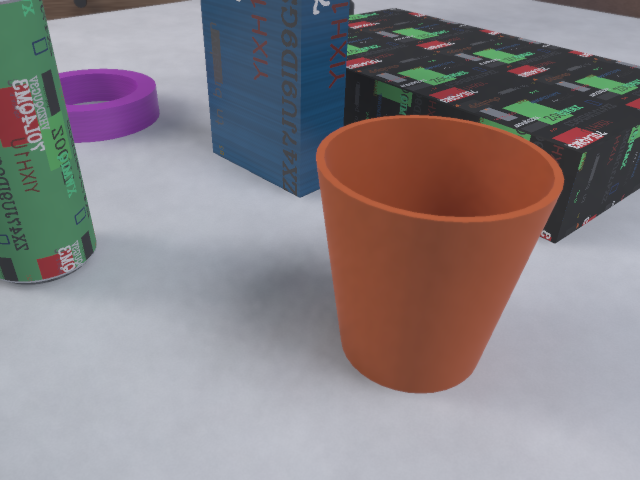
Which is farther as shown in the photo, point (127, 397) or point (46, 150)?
point (46, 150)

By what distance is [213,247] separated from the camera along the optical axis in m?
0.311

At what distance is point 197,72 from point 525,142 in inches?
16.75

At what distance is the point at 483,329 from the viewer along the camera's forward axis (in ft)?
0.693

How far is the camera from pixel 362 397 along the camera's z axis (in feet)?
0.741

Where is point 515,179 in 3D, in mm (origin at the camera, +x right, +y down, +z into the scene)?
(77, -24, 225)

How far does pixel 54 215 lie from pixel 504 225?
20.1 cm

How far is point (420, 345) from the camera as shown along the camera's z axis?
0.683 feet

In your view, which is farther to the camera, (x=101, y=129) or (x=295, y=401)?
(x=101, y=129)

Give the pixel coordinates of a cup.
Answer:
(426,265)

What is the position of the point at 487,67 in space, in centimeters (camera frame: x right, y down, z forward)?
(12.1, -12.5, 41.3)

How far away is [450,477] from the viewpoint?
0.647ft

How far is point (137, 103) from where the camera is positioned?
43.3 cm

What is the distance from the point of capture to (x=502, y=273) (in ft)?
0.624

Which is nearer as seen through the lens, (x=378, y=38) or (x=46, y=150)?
(x=46, y=150)

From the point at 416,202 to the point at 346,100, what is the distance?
0.182m

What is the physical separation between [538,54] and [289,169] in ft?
0.767

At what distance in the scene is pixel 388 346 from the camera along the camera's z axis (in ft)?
0.701
